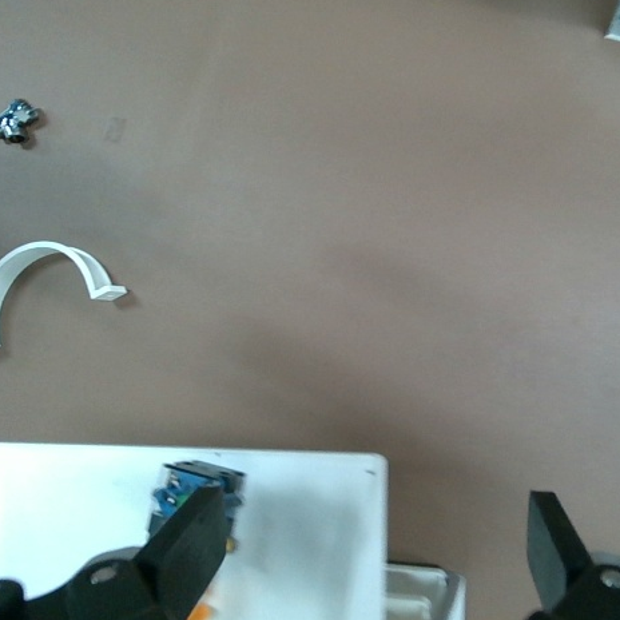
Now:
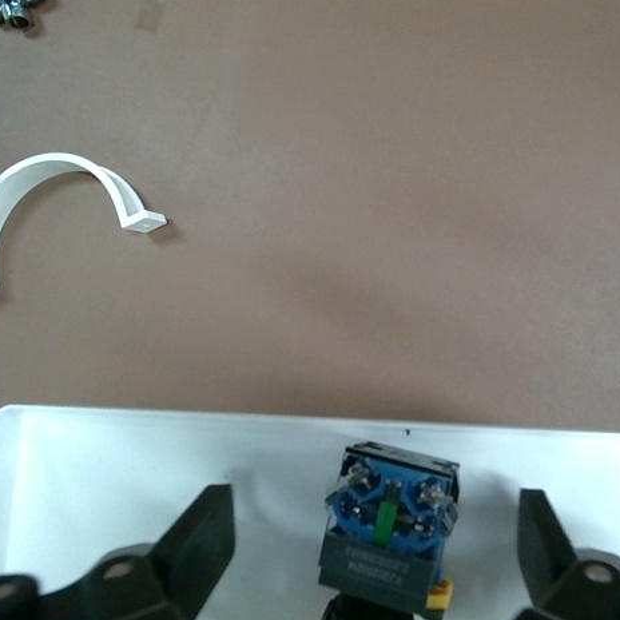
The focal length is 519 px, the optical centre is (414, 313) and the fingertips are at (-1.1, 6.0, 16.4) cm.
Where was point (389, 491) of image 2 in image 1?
[186, 488]
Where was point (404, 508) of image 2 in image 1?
[194, 498]
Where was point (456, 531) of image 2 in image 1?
[243, 513]
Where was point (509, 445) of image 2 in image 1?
[277, 463]
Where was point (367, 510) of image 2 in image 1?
[176, 499]
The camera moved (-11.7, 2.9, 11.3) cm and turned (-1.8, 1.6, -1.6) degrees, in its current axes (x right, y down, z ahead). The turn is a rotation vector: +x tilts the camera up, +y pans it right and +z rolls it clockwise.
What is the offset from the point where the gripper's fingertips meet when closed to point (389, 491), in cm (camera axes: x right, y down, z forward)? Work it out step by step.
In image 1: (186, 488)
Lens distortion: small
With the camera's turn undone = (186, 488) rotated by (1.8, -1.6, 1.6) degrees = (166, 466)
Shift in x = 166 − 389 = -223 px
Pixels from centre = 166 − 414 = -248 px
Depth = (focal length × move right − pixels from centre × move ahead) ÷ shift = (519 × (-11.7) − (-248) × 11.3) ÷ (-223) = (-6072.3 − (-2802.4)) ÷ (-223) = -3269.9 ÷ (-223) = 14.7 cm
Right of the camera = (x − centre x) × depth ÷ focal length = (389 − 414) × 14.7 ÷ 519 = -0.7 cm
Down from the camera = (y − centre y) × depth ÷ focal length = (491 − 313) × 14.7 ÷ 519 = 5.0 cm
Offset = (right, down, depth) − fingertips = (-0.7, 5.0, 14.7) − (-1.1, 6.0, 16.4) = (0.4, -1.0, -1.7) cm
Between the fingers? maybe
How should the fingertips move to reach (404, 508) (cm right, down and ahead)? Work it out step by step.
In image 1: (194, 498)
Lens distortion: small
With the camera's turn undone = (194, 498) rotated by (1.8, -1.6, 1.6) degrees = (174, 476)
Shift in x = 174 − 404 = -230 px
Pixels from centre = 174 − 414 = -240 px
Depth = (focal length × move right − pixels from centre × move ahead) ÷ shift = (519 × (-11.7) − (-240) × 11.3) ÷ (-230) = (-6072.3 − (-2712)) ÷ (-230) = -3360.3 ÷ (-230) = 14.6 cm
Right of the camera = (x − centre x) × depth ÷ focal length = (404 − 414) × 14.6 ÷ 519 = -0.3 cm
Down from the camera = (y − centre y) × depth ÷ focal length = (508 − 313) × 14.6 ÷ 519 = 5.5 cm
Offset = (right, down, depth) − fingertips = (-0.3, 5.5, 14.6) − (-1.1, 6.0, 16.4) = (0.8, -0.5, -1.8) cm
Between the fingers? yes
